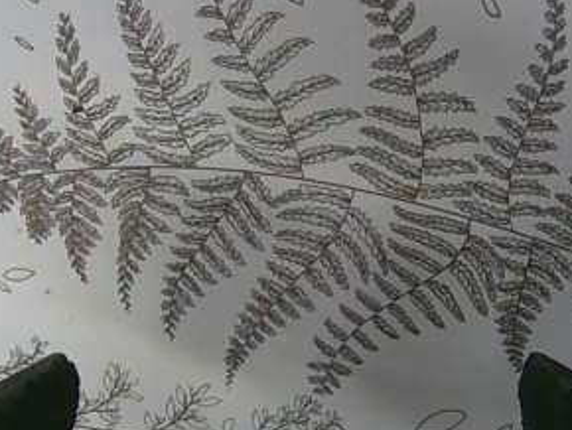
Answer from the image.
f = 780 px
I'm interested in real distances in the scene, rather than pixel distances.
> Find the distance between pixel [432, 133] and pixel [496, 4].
It's about 2.7 centimeters.
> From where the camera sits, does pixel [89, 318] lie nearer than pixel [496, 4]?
nope
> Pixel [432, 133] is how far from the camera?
15.7 centimeters from the camera.
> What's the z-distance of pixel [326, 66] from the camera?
The depth is 16.1 centimeters.
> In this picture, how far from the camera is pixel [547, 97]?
It's roughly 14.9 centimeters from the lens.
